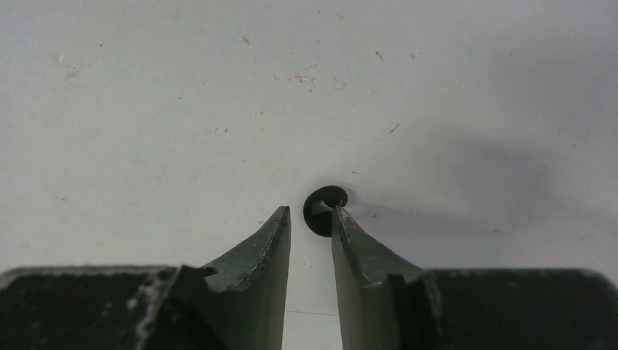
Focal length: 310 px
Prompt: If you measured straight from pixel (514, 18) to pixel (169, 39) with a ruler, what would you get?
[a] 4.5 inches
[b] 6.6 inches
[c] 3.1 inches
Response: [b] 6.6 inches

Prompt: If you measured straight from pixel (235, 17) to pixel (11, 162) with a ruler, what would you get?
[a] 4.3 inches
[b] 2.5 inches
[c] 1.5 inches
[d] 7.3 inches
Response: [a] 4.3 inches

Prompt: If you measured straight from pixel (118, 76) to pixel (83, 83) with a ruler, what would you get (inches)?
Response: 0.5 inches

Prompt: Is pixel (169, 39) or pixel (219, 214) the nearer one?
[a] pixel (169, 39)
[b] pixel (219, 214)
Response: [a] pixel (169, 39)

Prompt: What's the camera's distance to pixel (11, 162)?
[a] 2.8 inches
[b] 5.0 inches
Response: [b] 5.0 inches

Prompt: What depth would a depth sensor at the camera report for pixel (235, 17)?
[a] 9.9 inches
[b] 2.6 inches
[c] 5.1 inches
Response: [c] 5.1 inches

